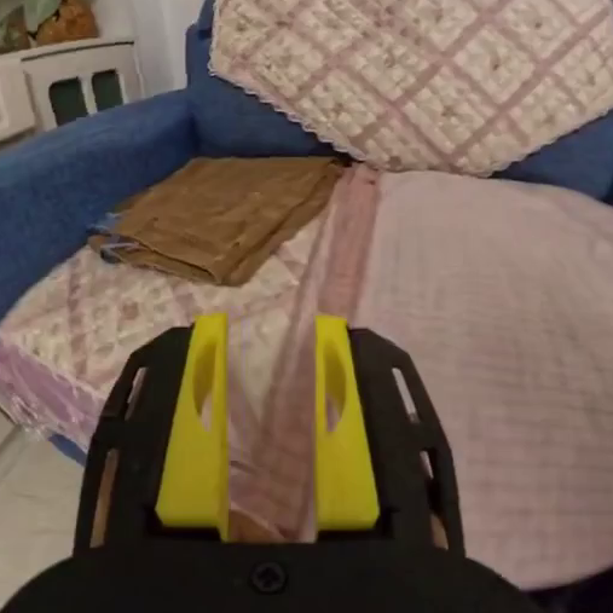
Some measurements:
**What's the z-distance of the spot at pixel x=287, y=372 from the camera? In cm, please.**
Somewhere near 47.7 centimeters.

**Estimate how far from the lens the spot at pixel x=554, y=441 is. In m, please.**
Maybe 0.352 meters.

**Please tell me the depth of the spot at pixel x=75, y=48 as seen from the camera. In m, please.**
The camera is 0.987 meters from the spot at pixel x=75, y=48.

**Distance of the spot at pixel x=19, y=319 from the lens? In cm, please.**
The spot at pixel x=19, y=319 sits about 56.6 centimeters away.

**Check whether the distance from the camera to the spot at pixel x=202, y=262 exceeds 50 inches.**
no

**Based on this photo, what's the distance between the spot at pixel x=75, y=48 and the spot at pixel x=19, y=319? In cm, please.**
I get 128.4 centimeters.

